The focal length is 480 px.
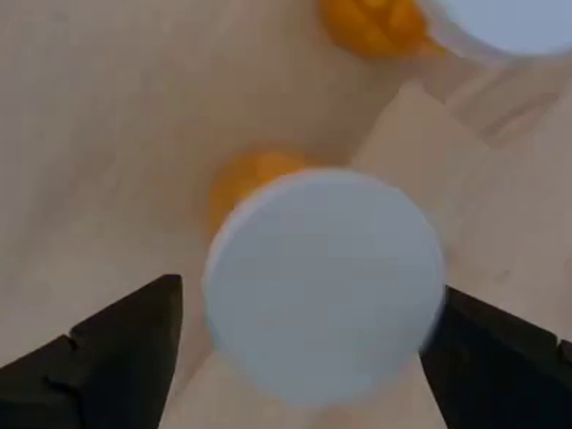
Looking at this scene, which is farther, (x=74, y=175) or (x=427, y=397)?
(x=427, y=397)

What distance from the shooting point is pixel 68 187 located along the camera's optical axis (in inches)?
4.88

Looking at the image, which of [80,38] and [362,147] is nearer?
[80,38]

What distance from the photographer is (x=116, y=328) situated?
0.249 feet

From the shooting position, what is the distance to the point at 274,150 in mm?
135

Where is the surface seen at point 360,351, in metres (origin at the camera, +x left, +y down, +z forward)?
(-0.013, 0.024, 0.085)

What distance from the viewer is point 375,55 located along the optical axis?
0.133 m

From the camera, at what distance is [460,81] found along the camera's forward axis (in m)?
0.143

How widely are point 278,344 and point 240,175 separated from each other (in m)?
0.059

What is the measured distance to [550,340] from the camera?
0.075 metres

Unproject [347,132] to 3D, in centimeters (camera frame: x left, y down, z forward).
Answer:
(-1.8, -2.4, 13.9)

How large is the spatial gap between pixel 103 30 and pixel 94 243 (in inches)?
2.21

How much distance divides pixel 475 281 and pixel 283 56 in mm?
99

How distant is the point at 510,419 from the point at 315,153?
0.085 meters

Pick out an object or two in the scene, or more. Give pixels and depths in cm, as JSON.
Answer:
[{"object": "wide bottle", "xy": [324, 282], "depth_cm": 8.1}]

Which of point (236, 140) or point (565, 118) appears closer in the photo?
point (236, 140)

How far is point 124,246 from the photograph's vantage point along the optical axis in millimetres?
132

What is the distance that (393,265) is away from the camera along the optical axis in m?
0.083
